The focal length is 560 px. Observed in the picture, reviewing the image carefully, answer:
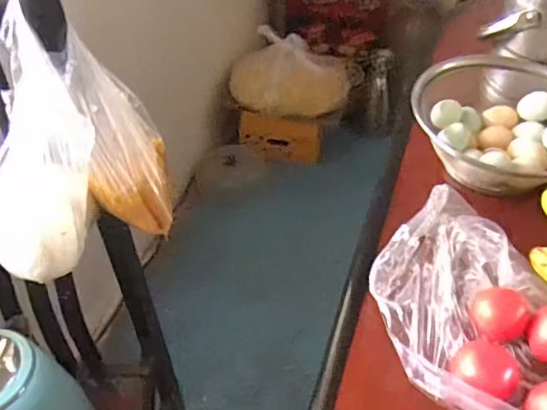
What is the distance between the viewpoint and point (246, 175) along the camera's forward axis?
1.894m

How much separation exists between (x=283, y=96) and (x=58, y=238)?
1284mm

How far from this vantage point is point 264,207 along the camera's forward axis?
1892mm

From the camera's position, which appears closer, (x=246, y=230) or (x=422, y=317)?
(x=422, y=317)

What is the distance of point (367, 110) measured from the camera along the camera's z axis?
1877 mm

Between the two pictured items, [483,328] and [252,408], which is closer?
[483,328]

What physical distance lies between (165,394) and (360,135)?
3.691ft

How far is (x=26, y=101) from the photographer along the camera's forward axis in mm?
545

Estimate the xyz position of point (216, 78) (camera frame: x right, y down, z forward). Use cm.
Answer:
(-18.8, -41.7, 184.9)

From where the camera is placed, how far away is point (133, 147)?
1.965ft

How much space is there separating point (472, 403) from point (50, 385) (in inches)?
19.17

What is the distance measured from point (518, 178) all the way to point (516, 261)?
116 mm

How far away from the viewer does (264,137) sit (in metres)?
1.871

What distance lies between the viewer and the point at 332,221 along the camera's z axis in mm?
1871

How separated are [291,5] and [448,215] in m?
1.708

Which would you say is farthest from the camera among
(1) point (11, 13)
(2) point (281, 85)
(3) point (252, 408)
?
(2) point (281, 85)

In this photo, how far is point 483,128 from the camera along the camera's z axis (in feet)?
2.515

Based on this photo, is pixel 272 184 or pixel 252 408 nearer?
pixel 252 408

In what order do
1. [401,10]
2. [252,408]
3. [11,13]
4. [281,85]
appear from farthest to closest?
[401,10] → [281,85] → [252,408] → [11,13]

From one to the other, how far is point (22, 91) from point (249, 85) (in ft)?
4.340

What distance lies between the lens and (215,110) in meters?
1.869

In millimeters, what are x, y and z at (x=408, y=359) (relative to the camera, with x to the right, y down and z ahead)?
(128, 147, 524)

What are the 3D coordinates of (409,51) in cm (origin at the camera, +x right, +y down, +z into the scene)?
(53.1, -59.9, 214.1)
